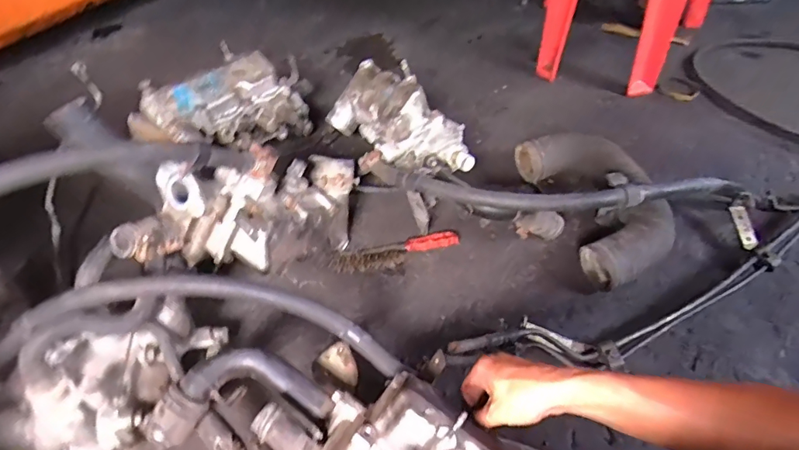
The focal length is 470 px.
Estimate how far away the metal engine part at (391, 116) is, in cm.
87.7
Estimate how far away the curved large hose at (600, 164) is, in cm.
79.8
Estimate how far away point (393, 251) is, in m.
0.804
